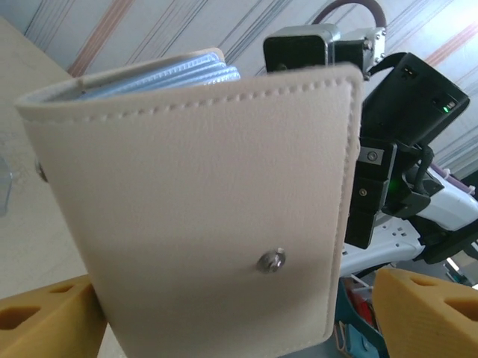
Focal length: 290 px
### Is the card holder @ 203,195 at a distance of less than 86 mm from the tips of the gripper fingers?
Yep

